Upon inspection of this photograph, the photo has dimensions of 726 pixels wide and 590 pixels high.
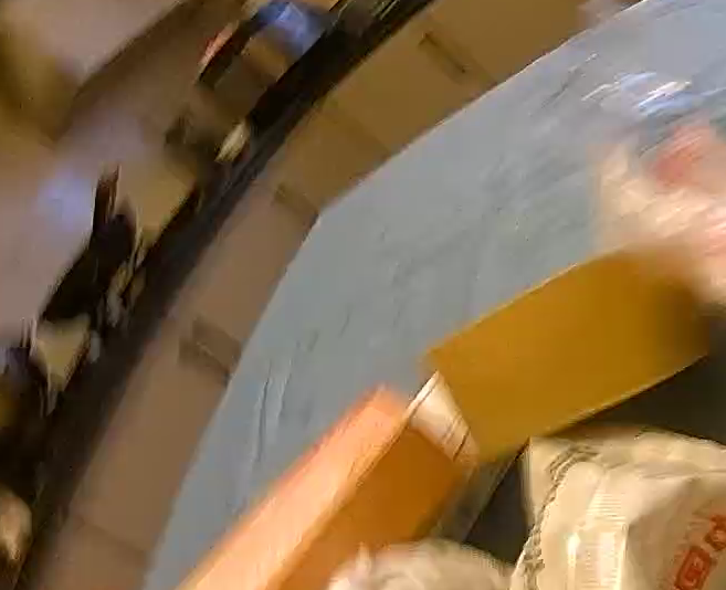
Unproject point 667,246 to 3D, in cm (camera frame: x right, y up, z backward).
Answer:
(6.8, 1.3, -14.4)

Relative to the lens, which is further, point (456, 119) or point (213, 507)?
point (456, 119)

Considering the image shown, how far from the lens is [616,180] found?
18.4cm

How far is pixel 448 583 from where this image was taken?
137mm

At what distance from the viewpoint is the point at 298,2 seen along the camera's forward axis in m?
1.709

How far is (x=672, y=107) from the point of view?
296mm

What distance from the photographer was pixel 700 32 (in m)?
0.335

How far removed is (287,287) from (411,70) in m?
1.067

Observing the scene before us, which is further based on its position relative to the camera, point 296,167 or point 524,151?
point 296,167

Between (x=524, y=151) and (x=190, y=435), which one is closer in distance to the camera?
(x=524, y=151)

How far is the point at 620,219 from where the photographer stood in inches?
6.93

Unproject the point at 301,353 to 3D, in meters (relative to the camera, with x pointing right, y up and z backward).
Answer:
(-0.042, -0.038, -0.463)

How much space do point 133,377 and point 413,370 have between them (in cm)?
91.6

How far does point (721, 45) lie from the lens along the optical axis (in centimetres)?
30.6

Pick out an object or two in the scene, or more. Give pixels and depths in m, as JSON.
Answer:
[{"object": "orange cardboard box", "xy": [304, 560], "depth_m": 0.172}]

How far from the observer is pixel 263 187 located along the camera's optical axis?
4.803 ft

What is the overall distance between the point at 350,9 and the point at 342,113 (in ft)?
0.894

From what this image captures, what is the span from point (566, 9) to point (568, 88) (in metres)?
1.030
